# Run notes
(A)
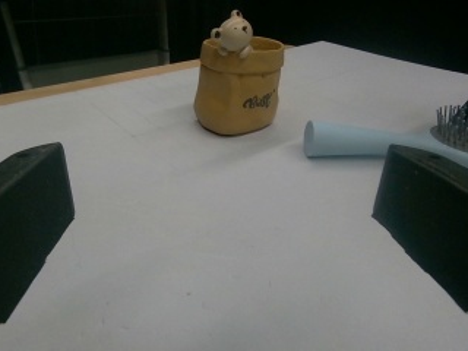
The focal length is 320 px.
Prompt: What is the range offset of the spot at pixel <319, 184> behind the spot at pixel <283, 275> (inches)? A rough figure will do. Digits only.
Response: 3

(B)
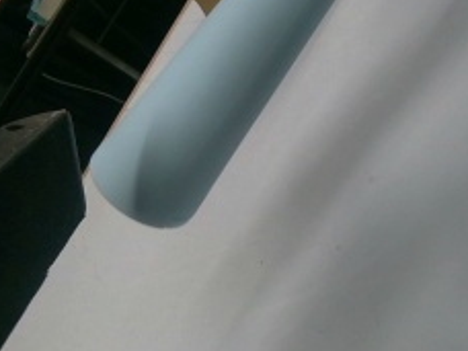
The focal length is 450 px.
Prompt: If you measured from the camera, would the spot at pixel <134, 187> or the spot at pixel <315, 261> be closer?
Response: spot at pixel <134, 187>

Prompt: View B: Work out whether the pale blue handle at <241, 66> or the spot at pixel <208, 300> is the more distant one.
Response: spot at pixel <208, 300>

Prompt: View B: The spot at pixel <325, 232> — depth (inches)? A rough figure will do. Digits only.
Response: 6

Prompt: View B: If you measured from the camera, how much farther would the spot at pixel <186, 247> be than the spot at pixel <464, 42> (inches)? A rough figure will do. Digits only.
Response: 3

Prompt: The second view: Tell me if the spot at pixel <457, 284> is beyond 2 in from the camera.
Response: yes

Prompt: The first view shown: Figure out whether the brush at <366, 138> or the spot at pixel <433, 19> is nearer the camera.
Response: brush at <366, 138>

